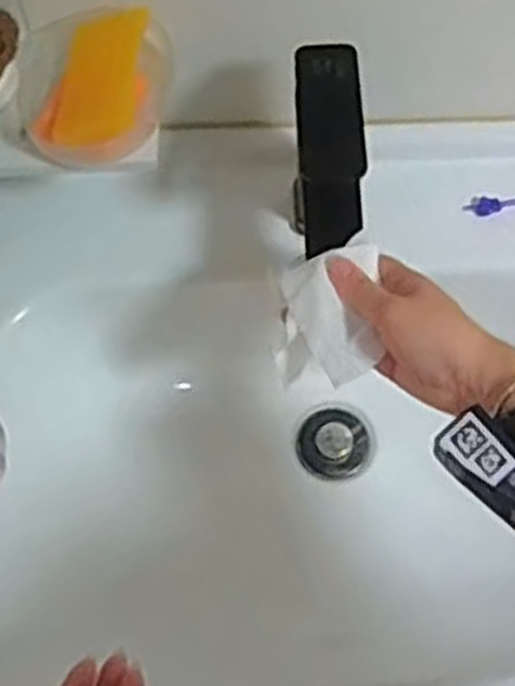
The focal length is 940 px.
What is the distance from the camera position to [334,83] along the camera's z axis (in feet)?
1.935

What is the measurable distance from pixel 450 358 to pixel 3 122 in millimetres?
333

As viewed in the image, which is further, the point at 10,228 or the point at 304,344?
the point at 10,228

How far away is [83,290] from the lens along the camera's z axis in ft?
2.576

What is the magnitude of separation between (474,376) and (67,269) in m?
0.375

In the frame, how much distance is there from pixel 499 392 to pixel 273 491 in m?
0.320

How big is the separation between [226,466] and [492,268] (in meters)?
0.272

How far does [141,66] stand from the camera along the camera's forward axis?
2.035ft

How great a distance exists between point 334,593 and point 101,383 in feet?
0.824

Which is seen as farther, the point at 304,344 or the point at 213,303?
the point at 213,303

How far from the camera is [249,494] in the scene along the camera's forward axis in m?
0.807

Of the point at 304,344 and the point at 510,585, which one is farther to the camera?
the point at 510,585

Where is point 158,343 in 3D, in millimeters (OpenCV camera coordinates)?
(-80, -3, 807)

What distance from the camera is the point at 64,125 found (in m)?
0.608

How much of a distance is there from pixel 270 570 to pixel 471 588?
16.1 cm

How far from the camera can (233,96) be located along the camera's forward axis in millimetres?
741

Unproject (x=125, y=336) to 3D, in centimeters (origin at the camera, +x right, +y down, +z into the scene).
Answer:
(-10.6, -0.9, 80.0)

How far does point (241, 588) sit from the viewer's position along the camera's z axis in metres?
0.790

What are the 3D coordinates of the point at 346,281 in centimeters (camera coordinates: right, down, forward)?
(5.7, -3.9, 59.0)

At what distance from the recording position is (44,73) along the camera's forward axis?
2.083 ft

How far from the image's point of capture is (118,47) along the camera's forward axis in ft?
2.031
